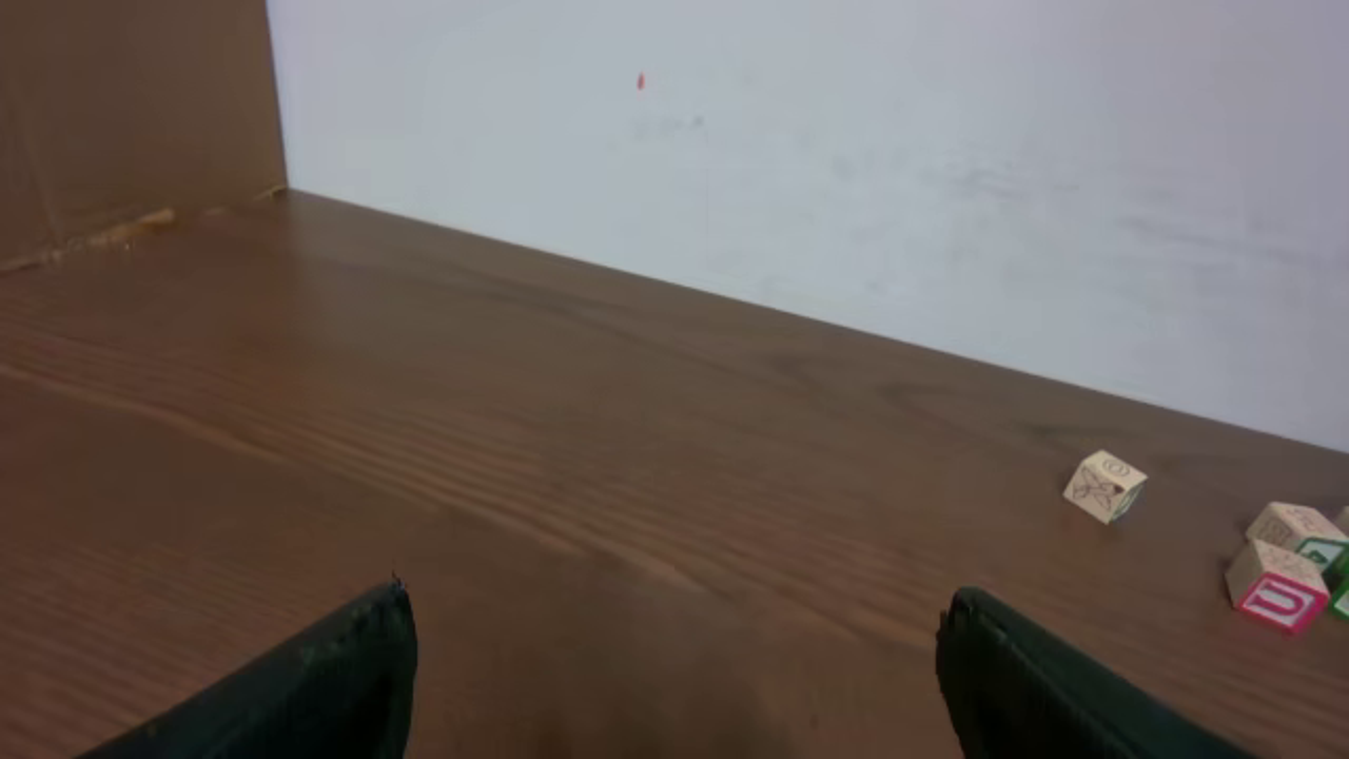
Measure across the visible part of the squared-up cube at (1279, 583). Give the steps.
Physical span ≈ 4.0 cm
Edge pixels: (1262, 618), (1295, 552)
Apparent span = sqrt((1295 - 1262)^2 + (618 - 552)^2) = 74 px
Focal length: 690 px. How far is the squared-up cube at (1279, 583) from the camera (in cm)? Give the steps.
Depth = focal length * physical span / apparent span = 690 * 4.0 / 74 = 37.3 cm
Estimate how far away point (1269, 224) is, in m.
0.485
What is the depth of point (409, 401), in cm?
41.0
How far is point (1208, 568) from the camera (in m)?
0.395
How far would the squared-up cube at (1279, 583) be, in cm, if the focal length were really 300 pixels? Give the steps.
Depth = focal length * physical span / apparent span = 300 * 4.0 / 74 = 16.2 cm
